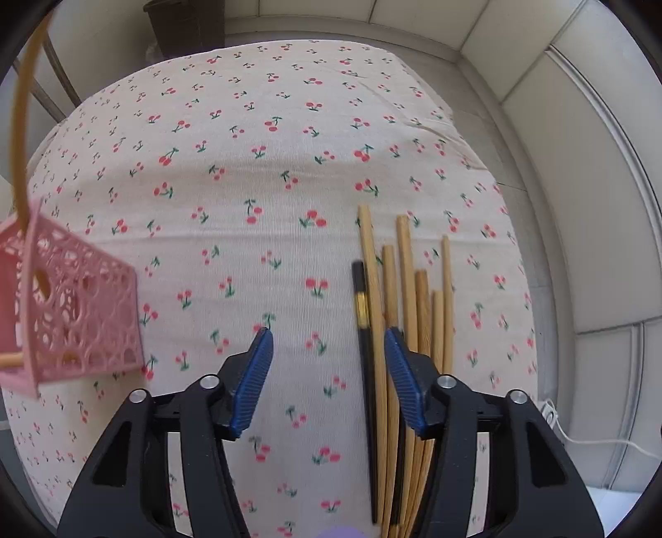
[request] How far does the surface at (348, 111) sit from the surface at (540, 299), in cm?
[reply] 65.6 cm.
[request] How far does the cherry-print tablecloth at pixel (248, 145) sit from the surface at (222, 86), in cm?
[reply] 9.7 cm.
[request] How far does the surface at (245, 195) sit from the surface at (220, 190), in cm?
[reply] 2.0 cm.
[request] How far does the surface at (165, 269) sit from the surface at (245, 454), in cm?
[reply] 13.0 cm.
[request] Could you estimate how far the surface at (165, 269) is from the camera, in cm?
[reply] 14.4 cm.
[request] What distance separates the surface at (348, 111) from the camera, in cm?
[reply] 19.1 cm.
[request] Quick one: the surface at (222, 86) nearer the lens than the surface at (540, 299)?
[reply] Yes.
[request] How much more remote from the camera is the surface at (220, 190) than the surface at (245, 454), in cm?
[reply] 3.9 cm.
